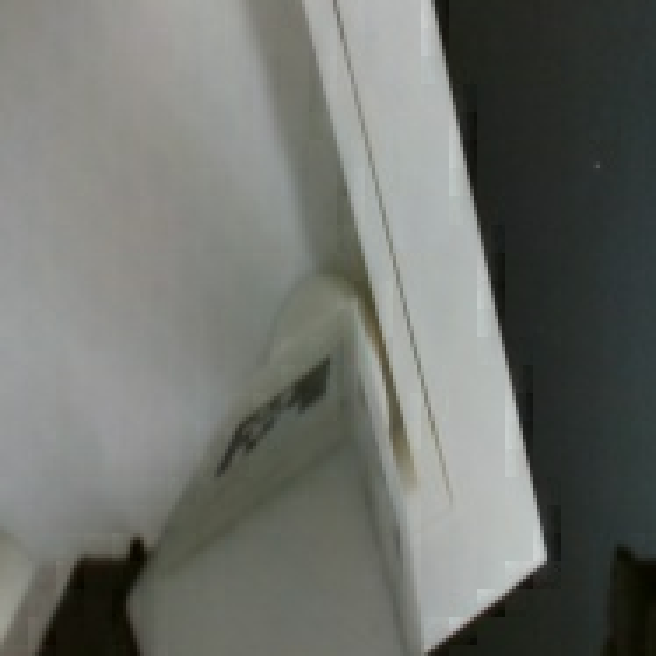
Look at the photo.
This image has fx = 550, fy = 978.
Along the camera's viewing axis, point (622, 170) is 16.3cm out.
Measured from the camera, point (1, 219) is 16.0cm away.
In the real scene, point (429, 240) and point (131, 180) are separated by 8.5cm, point to point.
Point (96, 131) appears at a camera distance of 15.7cm.
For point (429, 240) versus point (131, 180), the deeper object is point (131, 180).
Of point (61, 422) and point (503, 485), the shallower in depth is point (503, 485).
